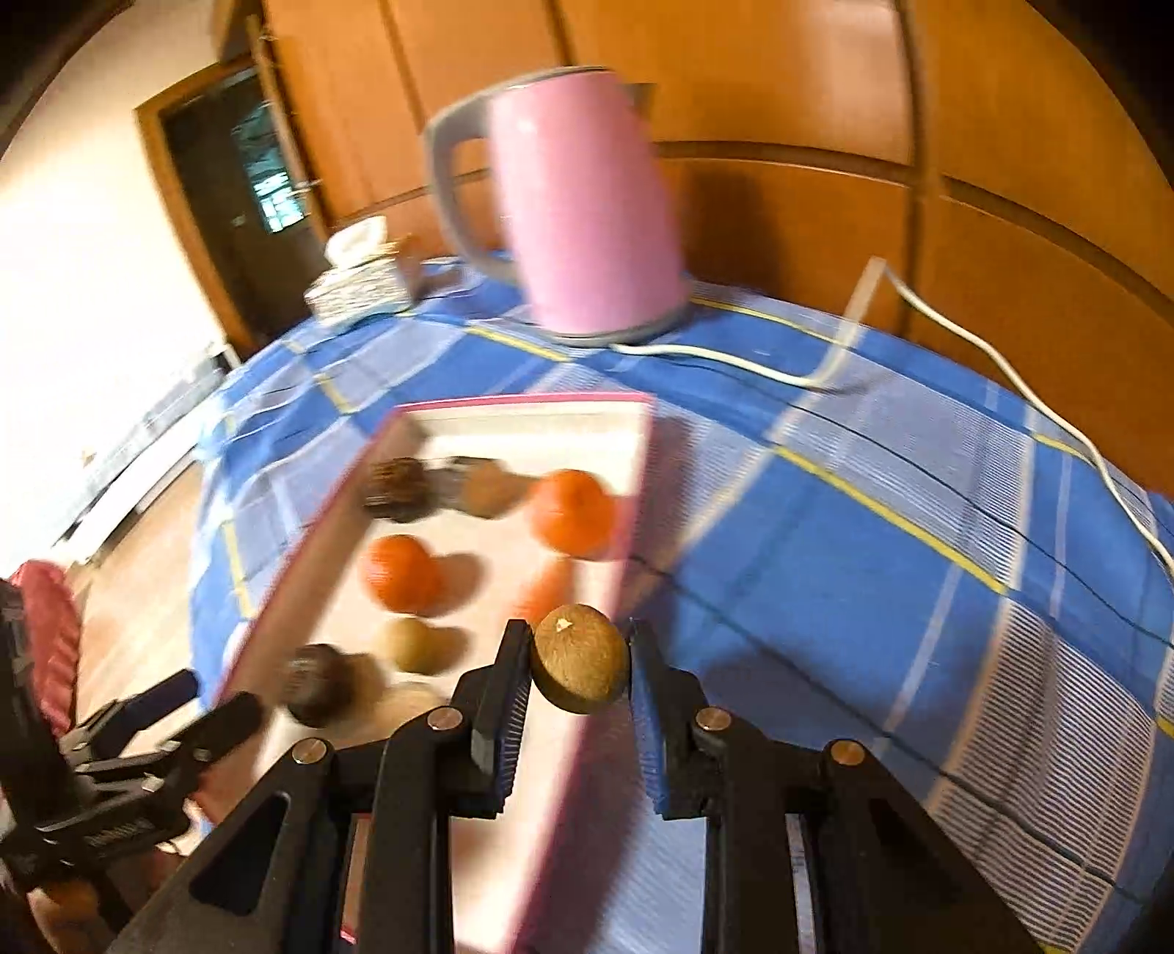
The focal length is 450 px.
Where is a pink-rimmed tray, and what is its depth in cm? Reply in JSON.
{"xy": [315, 601], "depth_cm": 23.6}
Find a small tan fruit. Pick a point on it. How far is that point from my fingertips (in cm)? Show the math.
Where the fingertips would meet: pixel (580, 635), depth ≈ 12.9 cm
Small tan fruit: pixel (580, 654), depth ≈ 10.4 cm
Forward = object depth - fingertip depth = 10.4 - 12.9 = -2.5 cm
Right of the fingertips ≈ 0.0 cm
Down from the fingertips ≈ -0.2 cm
Total distance = √(forward² + right² + down²) = √((-2.5)² + 0.0² + (-0.2)²) = 2.5 cm
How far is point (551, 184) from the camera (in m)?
0.269
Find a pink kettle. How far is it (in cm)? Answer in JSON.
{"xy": [585, 210], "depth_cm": 28.1}
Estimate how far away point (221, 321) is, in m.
1.795
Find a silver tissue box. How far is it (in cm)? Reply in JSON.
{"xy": [385, 282], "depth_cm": 56.8}
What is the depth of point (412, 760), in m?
0.063
